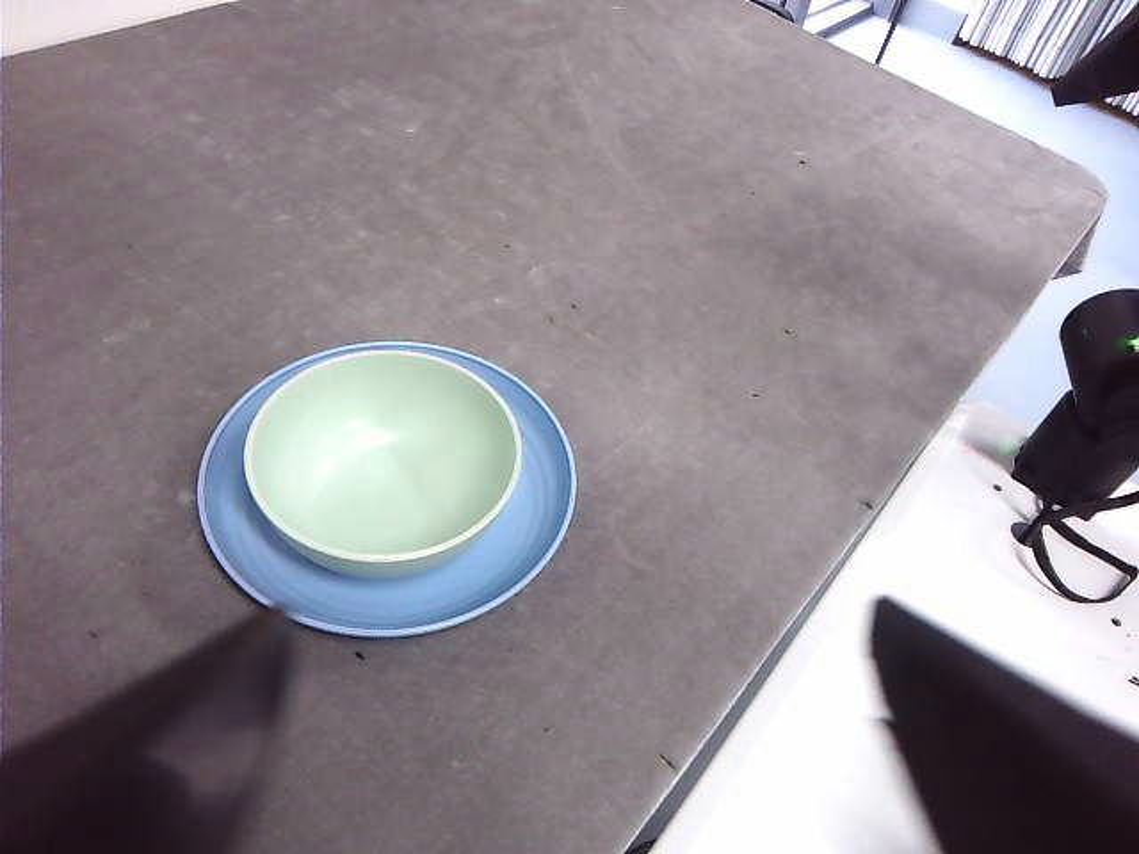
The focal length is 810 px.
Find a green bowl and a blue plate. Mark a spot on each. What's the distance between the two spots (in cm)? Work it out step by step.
Green bowl: at (385, 458), depth ~ 47.6 cm
Blue plate: at (534, 516), depth ~ 46.0 cm
Gap in the image plane ~ 9.5 cm
Depth gap = 47.6 - 46.0 = 1.6 cm
Distance = sqrt(gap in the image plane**2 + depth gap**2) = sqrt(9.5**2 + 1.6**2) = 9.6 cm
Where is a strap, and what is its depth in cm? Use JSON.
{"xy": [1050, 515], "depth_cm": 51.8}
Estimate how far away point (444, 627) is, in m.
0.41
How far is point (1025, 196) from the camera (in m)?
0.82
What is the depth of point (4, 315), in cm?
50.8
